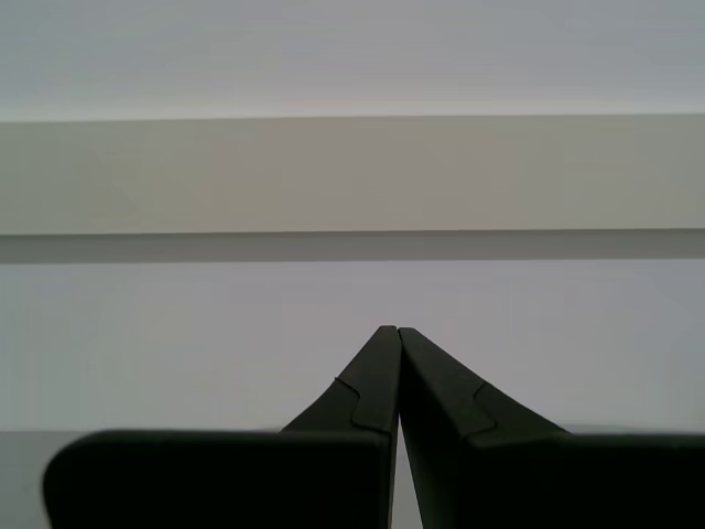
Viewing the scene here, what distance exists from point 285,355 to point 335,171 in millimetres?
242

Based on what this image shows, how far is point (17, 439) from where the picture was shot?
0.556 m

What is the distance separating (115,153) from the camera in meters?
0.427

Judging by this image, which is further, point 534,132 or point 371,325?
point 371,325

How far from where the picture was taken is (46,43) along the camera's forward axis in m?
0.415

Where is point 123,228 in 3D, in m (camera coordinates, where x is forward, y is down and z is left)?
(0.450, -0.041, 0.249)

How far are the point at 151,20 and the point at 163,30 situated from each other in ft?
0.045

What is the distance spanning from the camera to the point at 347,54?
0.411 meters

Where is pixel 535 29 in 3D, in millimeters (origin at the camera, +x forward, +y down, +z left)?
(400, -225, -167)

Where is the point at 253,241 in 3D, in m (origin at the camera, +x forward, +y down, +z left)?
(0.496, -0.029, 0.122)

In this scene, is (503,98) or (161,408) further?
(161,408)

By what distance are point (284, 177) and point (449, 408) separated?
1.284 feet

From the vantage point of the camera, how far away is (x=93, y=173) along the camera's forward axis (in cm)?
43.3

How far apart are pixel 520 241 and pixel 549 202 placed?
70 mm

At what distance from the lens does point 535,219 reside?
0.437 m

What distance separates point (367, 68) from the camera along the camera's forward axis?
0.414 metres

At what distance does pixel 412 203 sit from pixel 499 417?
0.384 metres

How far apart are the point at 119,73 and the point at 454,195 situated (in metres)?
0.355

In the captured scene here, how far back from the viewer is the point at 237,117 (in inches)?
16.27

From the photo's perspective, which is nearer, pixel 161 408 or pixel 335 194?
pixel 335 194

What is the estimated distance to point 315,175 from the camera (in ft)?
1.404
